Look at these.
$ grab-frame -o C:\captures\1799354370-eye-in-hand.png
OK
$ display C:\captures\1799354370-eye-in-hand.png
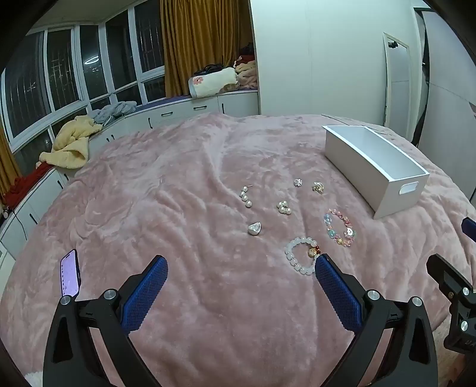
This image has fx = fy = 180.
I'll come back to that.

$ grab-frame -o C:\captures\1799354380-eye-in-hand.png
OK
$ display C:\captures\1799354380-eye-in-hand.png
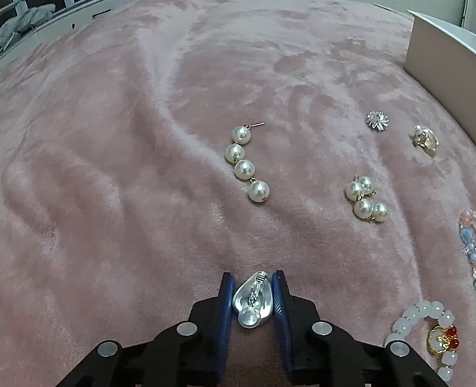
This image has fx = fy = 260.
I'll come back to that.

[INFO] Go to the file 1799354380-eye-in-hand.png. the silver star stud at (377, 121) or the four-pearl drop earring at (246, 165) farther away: the silver star stud
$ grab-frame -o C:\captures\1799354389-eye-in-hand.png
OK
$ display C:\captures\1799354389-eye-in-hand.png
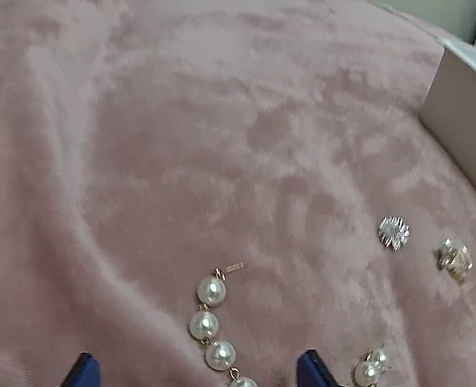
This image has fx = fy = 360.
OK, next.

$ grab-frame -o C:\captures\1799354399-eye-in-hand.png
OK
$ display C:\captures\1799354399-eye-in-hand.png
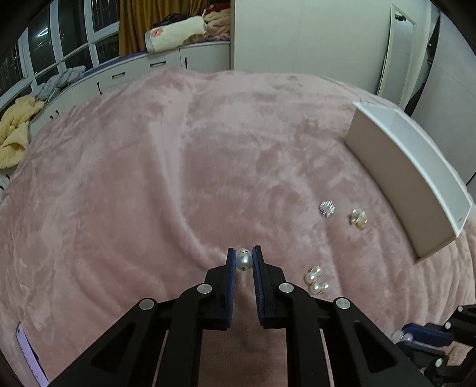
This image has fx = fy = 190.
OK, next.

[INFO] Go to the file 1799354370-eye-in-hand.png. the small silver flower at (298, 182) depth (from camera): 40.5 centimeters
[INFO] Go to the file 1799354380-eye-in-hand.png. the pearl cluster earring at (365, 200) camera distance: 13.9 centimeters
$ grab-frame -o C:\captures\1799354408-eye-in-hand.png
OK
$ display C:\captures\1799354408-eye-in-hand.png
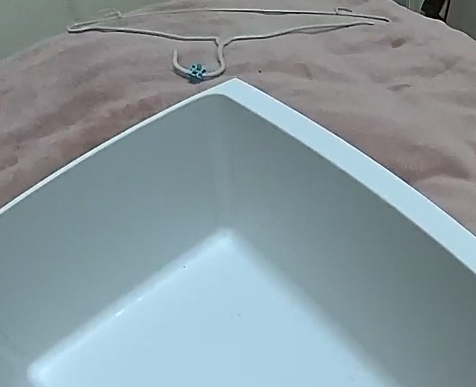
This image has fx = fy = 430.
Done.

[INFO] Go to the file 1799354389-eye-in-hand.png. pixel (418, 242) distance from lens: 21.2 centimeters
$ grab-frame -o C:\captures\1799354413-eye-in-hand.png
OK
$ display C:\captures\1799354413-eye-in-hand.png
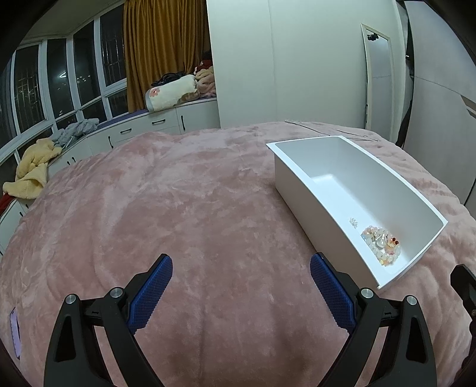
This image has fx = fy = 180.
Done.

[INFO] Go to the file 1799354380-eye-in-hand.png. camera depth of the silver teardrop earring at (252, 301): 10.9 centimeters
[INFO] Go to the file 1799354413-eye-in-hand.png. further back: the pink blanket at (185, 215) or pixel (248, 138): pixel (248, 138)
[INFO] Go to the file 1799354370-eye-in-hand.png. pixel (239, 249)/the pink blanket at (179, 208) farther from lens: the pink blanket at (179, 208)
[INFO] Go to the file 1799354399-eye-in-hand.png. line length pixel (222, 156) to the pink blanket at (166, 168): 7.8 centimeters
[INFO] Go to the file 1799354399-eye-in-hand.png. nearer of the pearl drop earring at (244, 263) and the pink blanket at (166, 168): the pearl drop earring
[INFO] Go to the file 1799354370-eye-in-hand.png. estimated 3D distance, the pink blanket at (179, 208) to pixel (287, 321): 26.3 centimeters
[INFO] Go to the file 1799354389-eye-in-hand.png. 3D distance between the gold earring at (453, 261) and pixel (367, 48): 32.8 centimeters
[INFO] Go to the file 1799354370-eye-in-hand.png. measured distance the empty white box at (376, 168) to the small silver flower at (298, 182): 18.4 centimeters
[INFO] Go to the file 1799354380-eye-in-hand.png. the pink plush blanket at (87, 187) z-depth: 14.2 centimeters
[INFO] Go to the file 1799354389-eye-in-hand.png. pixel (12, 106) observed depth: 18.1 centimeters
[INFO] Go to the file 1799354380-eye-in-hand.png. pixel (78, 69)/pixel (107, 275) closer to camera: pixel (107, 275)
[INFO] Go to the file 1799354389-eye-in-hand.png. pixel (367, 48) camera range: 43.0 centimeters
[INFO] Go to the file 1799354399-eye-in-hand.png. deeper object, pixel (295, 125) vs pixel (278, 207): pixel (295, 125)
